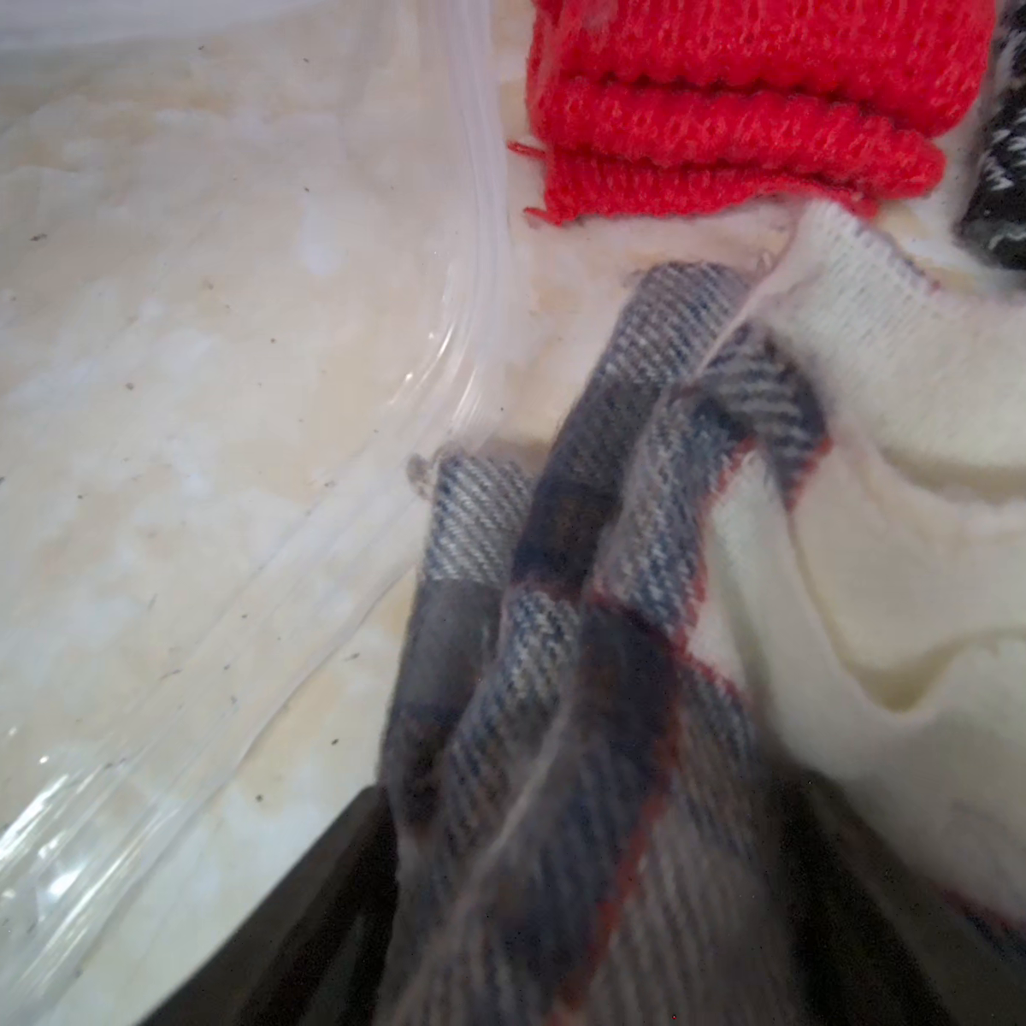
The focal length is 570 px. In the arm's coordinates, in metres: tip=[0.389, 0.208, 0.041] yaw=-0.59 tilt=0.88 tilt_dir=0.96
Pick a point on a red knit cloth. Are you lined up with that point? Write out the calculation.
Red knit cloth: pixel (697, 104)
Going straight down, the gripper lands at: (584, 821)
Gap right in the image ≈ 0.027 m
Gap up in the image ≈ 0.155 m
Image right, in the arm's axes = (cos(yaw), sin(yaw)) = (cos(-0.59), sin(-0.59)) = (0.831, -0.556)
Image up, in the arm's axes = (-sin(yaw), cos(yaw)) = (0.556, 0.831)
Move = gap right × image right + gap up × image up = 0.027 × (0.831, -0.556) + 0.155 × (0.556, 0.831) = (0.109, 0.114) m
New position = tip + move = (0.389, 0.208) + (0.109, 0.114) = (0.498, 0.322) m
Length of the move = √(0.109² + 0.114²) = 0.158 m
Lined up (within 0.02 m)? 0.158 ≥ 0.02, so no
